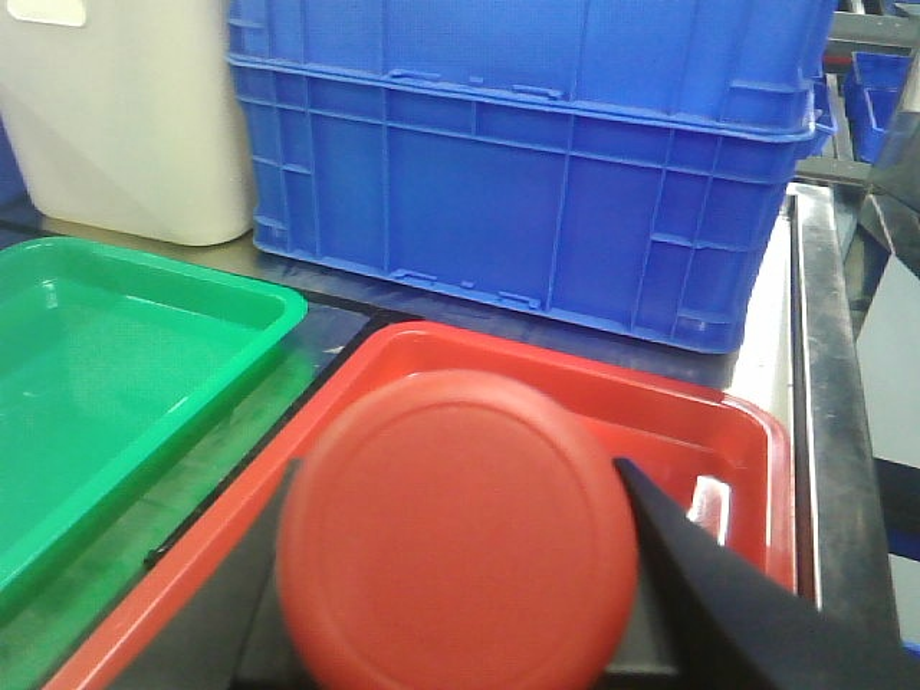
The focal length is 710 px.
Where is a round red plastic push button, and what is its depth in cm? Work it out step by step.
Location: (457, 538)
Edge pixels: (281, 530), (633, 530)
Apparent span = 633 - 281 = 352 px
Actual span ~ 3.9 cm
Depth = focal length * actual span / apparent span = 710 * 3.9 / 352 = 7.9 cm
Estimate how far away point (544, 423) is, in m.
0.083
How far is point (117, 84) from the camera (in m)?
0.555
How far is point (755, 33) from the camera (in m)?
0.411
